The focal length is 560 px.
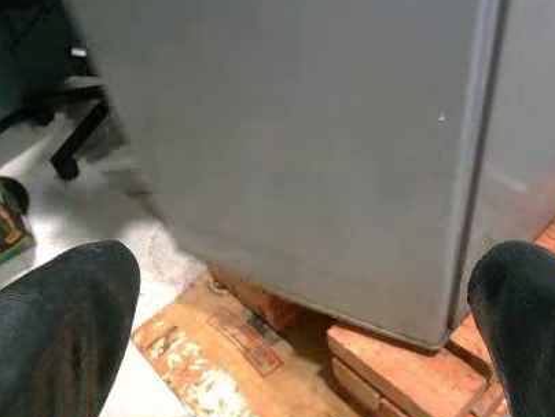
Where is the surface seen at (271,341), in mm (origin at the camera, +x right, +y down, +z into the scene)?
(-12, 247, 1014)

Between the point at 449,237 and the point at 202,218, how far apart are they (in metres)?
0.398

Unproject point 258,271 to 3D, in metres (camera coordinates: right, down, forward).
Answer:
(-0.029, 0.099, 0.853)

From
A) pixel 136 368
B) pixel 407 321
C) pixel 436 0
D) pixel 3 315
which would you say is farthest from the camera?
pixel 136 368

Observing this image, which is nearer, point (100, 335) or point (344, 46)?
point (100, 335)

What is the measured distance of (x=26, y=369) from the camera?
0.061m

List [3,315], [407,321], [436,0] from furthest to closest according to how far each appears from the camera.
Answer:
1. [407,321]
2. [436,0]
3. [3,315]

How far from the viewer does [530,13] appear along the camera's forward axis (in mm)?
443

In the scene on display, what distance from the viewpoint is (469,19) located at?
397 millimetres

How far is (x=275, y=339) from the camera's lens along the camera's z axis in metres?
1.014

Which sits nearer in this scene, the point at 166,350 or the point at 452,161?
the point at 452,161

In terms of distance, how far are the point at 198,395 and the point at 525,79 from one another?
0.739m

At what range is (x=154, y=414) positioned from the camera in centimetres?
95.8

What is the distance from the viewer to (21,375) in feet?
0.199

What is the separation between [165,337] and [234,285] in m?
0.170

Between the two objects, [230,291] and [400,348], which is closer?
[400,348]

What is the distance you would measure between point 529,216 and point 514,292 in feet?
2.394

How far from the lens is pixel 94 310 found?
3.23 inches

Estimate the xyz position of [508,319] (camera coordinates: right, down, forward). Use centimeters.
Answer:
(3.7, 1.8, 8.8)

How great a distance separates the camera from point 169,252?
120.8 cm

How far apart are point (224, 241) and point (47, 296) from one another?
77.3cm

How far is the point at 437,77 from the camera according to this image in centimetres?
44.3

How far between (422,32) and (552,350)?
1.275 feet
